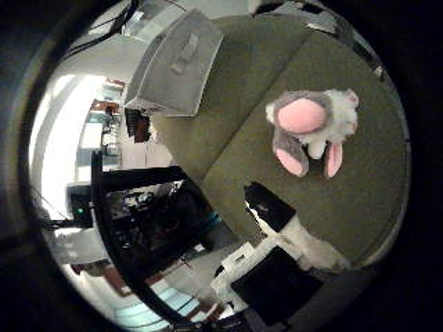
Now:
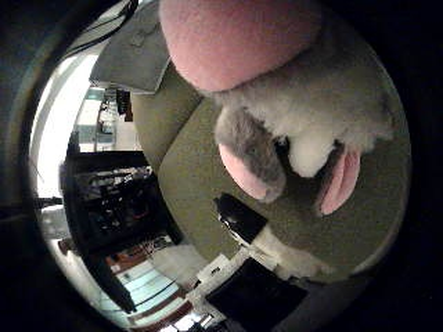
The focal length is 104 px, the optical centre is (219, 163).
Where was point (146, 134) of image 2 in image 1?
[184, 151]
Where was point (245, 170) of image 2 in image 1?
[294, 161]
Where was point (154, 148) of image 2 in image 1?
[197, 162]
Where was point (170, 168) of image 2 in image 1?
[220, 174]
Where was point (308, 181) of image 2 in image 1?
[319, 164]
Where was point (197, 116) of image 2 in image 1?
[242, 134]
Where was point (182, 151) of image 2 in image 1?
[231, 160]
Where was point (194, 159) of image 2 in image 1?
[245, 164]
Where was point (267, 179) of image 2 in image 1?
[303, 162]
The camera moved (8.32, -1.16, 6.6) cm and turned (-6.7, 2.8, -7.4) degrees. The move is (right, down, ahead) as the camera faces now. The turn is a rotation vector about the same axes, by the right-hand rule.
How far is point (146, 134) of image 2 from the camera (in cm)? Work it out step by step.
In image 1: (184, 151)
Lens distortion: too large to triangulate
Estimated depth ≈ 24.1 cm
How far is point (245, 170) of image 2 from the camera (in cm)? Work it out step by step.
In image 1: (294, 161)
Lens distortion: too large to triangulate
Estimated depth ≈ 6.8 cm
